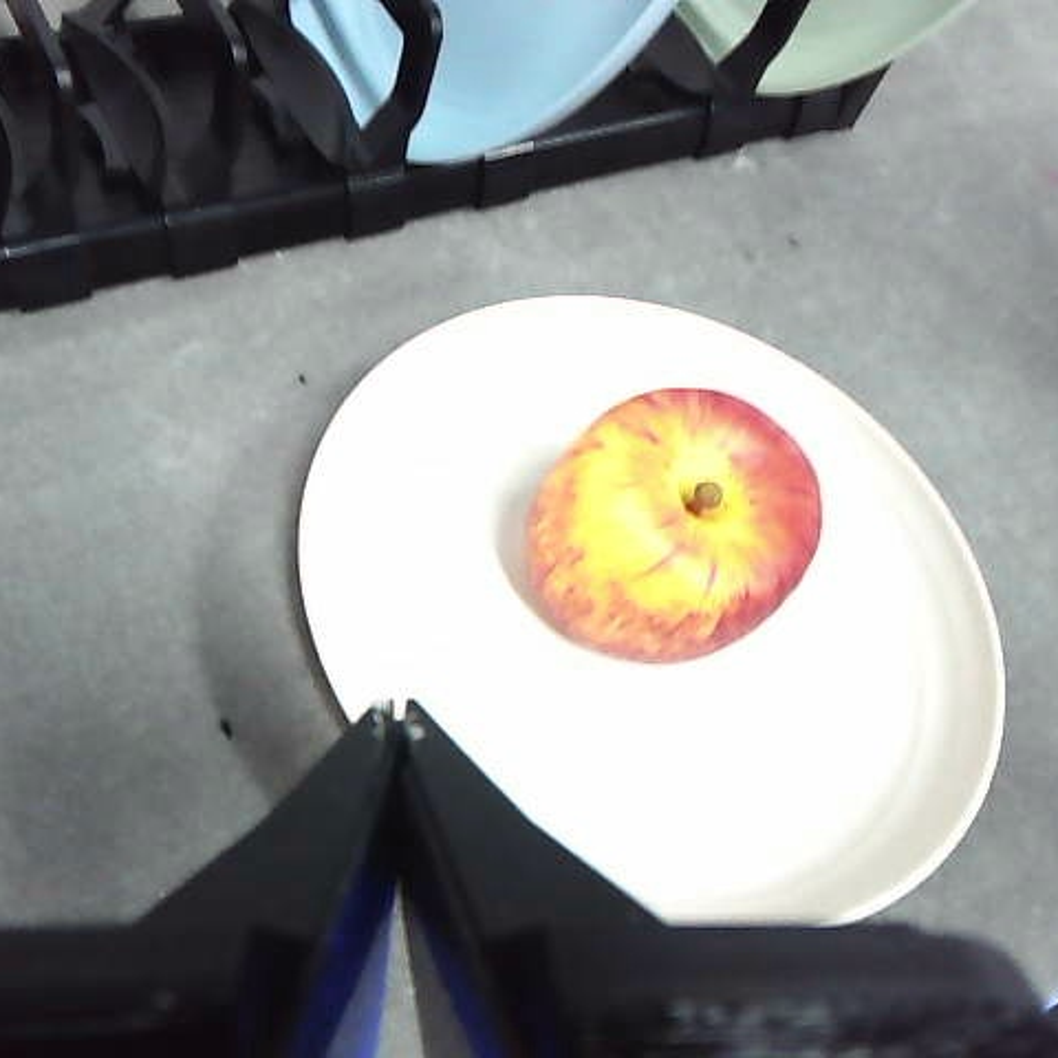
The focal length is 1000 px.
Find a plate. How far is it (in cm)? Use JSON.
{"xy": [787, 776], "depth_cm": 27.2}
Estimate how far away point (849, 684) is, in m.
0.287
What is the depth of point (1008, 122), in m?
0.475
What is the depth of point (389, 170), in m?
0.356
